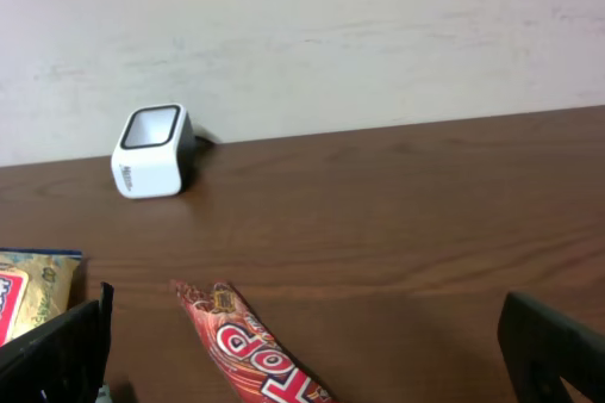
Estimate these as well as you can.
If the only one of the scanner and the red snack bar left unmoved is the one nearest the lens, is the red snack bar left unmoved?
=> yes
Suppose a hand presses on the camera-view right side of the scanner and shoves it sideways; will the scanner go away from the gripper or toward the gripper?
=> away from the gripper
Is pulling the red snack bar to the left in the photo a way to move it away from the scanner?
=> no
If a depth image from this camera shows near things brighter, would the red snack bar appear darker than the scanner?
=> no
